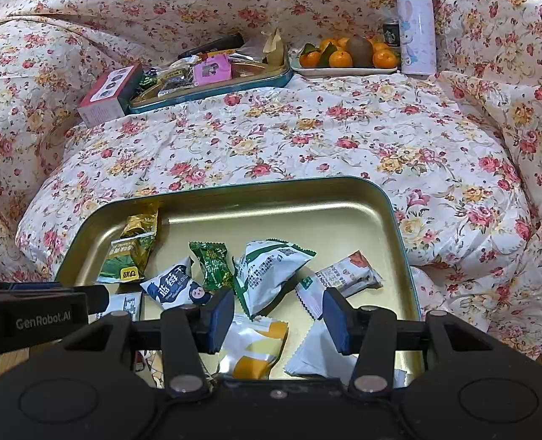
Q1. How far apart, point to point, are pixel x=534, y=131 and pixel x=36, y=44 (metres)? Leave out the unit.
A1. 0.84

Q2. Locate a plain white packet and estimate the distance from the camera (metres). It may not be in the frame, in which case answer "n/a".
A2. x=314, y=354, 0.20 meters

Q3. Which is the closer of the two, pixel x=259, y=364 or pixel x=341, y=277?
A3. pixel x=259, y=364

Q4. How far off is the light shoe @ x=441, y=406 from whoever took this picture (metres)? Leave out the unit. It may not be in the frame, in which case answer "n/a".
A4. n/a

